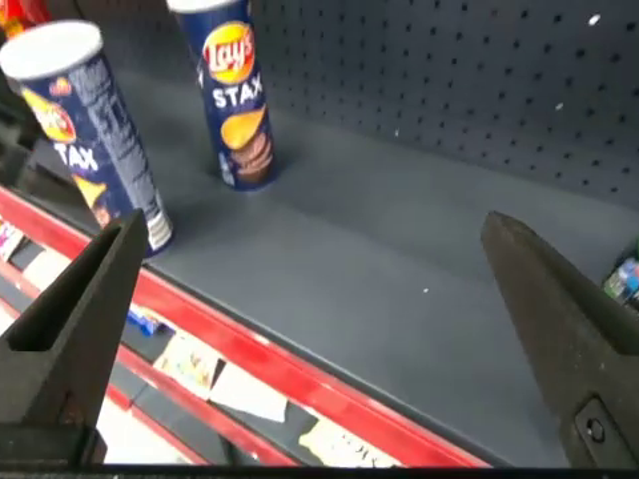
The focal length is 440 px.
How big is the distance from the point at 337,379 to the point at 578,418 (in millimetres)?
261

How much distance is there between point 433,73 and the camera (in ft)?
1.509

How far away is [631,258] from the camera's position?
34.0 cm

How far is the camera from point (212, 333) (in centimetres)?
38.1

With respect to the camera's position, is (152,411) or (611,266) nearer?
(611,266)

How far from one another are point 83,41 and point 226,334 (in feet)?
0.809

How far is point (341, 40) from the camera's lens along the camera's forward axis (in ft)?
1.588

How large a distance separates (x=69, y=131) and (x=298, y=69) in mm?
314

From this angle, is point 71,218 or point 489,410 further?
point 71,218

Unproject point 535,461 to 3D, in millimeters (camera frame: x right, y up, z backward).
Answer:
(138, -142, -293)

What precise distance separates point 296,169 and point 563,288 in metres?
0.423

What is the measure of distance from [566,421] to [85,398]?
96 mm

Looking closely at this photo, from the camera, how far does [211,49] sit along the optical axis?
342mm

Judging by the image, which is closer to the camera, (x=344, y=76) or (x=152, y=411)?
(x=344, y=76)

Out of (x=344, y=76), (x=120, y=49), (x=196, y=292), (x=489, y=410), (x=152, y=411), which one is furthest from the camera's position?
(x=152, y=411)

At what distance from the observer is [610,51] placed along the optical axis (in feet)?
1.232

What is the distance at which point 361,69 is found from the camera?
49.5 centimetres

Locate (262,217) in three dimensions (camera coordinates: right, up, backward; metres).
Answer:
(-0.060, 0.023, -0.451)

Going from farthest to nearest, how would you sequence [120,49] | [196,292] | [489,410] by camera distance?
[120,49]
[196,292]
[489,410]

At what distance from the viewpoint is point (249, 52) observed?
14.23 inches

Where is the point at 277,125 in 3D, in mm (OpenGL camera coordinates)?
(-56, 148, -566)

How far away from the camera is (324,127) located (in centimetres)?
56.0

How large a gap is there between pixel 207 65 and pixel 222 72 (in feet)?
0.046
